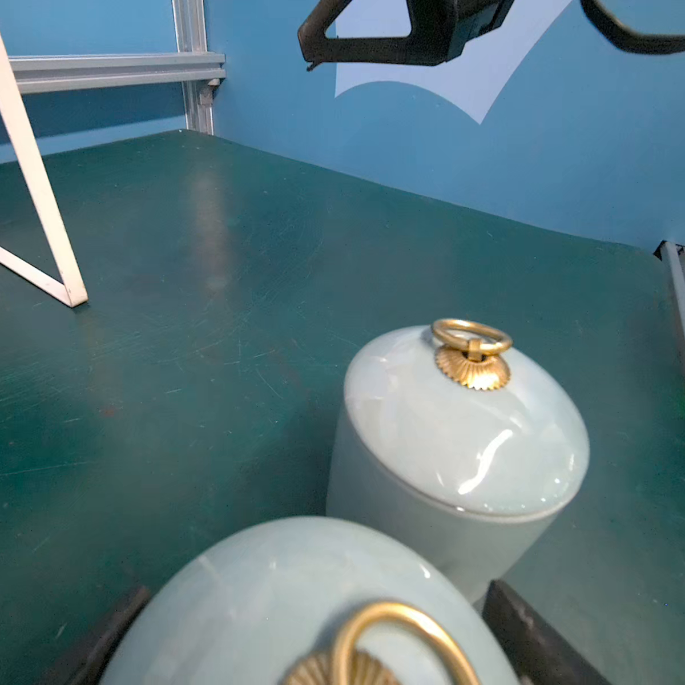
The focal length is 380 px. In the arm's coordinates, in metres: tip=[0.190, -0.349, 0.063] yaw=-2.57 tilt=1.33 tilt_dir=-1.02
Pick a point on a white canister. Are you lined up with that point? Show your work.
White canister: at (463, 448)
Spot straight below the gripper: (317, 590)
Gap right in the picture: about 0.036 m
Gap up in the picture: about 0.025 m
Picture right, in the arm's axes = (cos(yaw), sin(yaw)) = (cos(-2.57), sin(-2.57)) = (-0.841, -0.541)
Picture up, in the arm's axes = (-sin(yaw), cos(yaw)) = (0.541, -0.841)
Move = gap right * picture right + gap up * picture up = 0.036 * (-0.841, -0.541) + 0.025 * (0.541, -0.841) = (-0.017, -0.041) m
New position = tip + move = (0.190, -0.349) + (-0.017, -0.041) = (0.173, -0.390) m
Length of the move = sqrt((-0.017)^2 + (-0.041)^2) = 0.044 m
Lined up (within 0.02 m)? 0.044 >= 0.02, so no
